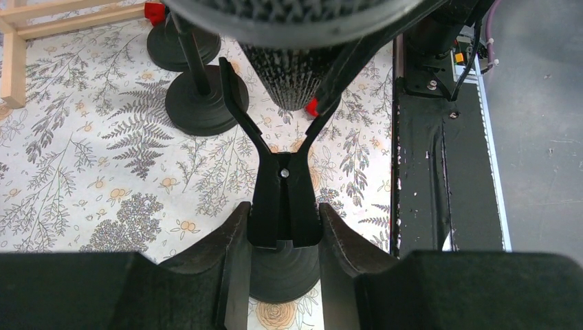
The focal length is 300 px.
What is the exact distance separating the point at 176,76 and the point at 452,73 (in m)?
0.408

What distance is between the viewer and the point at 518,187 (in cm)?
36.4

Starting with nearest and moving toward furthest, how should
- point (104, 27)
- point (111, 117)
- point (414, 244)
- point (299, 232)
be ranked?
point (299, 232) → point (414, 244) → point (111, 117) → point (104, 27)

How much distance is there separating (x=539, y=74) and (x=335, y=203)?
39.1cm

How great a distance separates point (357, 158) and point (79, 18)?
1.559 ft

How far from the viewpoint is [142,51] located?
44.9cm

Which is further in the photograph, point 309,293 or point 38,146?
point 38,146

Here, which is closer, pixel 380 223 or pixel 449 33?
pixel 380 223

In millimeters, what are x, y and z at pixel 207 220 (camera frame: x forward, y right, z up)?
(336, -97, -59)

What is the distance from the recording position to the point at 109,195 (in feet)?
1.132

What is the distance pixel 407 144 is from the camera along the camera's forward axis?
388 mm

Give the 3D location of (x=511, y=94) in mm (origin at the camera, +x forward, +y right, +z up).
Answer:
(431, 323, 109)

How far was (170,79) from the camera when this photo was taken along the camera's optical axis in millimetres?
426

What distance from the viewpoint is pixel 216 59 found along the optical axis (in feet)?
1.464

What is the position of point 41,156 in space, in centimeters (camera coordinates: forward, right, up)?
(36.5, -31.4, 1.5)

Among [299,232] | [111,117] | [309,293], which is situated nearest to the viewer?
[299,232]

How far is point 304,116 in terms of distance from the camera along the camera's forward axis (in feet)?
1.322

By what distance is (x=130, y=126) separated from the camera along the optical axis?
388mm

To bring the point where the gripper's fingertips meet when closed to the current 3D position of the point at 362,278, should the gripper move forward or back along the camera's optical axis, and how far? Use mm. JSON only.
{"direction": "back", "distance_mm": 89}

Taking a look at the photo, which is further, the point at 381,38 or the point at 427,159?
the point at 427,159

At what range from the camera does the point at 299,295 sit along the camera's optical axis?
297 millimetres

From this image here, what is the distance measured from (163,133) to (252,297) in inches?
9.30

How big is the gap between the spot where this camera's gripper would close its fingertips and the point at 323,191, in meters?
0.212

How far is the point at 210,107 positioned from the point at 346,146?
0.600 feet

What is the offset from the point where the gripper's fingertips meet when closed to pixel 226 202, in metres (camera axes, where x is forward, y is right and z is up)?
(0.197, -0.076, -0.021)

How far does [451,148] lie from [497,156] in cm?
6.1

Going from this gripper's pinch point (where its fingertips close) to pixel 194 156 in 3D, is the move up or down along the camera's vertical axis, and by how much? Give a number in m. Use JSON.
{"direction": "up", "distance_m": 0.034}
